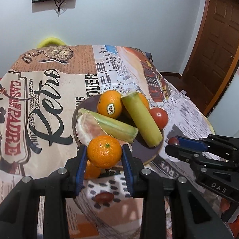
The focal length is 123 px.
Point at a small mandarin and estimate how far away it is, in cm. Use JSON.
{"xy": [104, 151], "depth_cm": 10.2}
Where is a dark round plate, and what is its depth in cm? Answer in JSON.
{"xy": [146, 152], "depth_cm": 21.5}
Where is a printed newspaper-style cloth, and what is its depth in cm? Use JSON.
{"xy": [35, 112], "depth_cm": 24.2}
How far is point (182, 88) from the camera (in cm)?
168.0
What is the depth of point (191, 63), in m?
1.56
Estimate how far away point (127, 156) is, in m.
0.10
